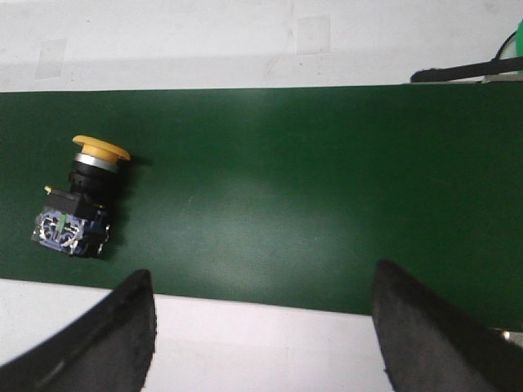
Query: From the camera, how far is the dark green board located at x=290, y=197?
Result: It's 26.9 centimetres away.
